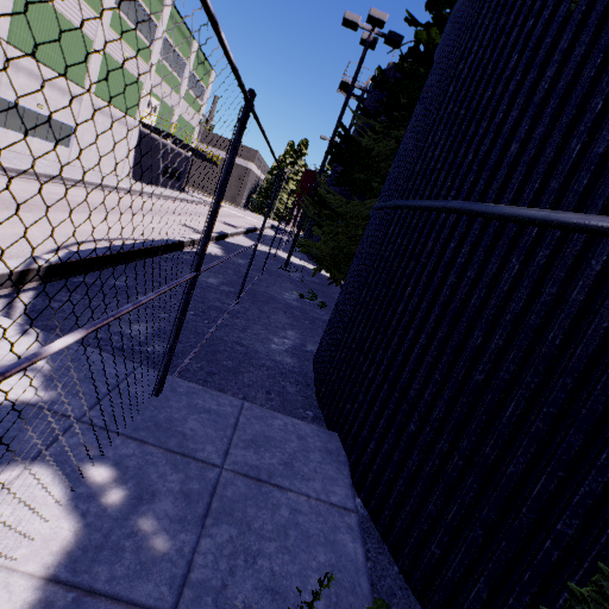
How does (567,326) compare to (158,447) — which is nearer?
(567,326)

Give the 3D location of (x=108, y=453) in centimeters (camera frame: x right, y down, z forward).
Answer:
(-151, 115, 290)

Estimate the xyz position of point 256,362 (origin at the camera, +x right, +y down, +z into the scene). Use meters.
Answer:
(-0.77, 0.92, 6.01)

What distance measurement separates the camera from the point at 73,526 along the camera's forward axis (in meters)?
2.26

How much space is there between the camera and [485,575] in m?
2.49

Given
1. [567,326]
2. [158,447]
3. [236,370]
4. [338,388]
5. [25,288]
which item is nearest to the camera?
[567,326]

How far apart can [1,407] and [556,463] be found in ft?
13.0

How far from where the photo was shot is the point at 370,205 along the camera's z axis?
14612 millimetres

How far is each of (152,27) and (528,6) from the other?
3720cm

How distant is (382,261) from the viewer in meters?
4.88

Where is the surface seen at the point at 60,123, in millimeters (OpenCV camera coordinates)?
(-15913, -11767, 24829)

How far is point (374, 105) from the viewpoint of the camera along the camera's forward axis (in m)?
23.2

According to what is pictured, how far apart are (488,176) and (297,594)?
353 cm

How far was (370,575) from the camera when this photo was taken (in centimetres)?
291

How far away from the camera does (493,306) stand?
9.69 ft

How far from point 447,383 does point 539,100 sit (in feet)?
7.84

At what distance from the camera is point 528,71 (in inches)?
129

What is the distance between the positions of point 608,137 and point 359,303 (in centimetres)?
309

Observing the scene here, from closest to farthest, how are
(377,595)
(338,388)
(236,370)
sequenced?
(377,595), (338,388), (236,370)

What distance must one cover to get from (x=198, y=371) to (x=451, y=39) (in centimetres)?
576

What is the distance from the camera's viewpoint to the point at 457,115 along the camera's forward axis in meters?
4.21

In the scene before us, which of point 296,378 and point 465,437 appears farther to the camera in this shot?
point 296,378

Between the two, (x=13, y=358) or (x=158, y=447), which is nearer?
(x=158, y=447)
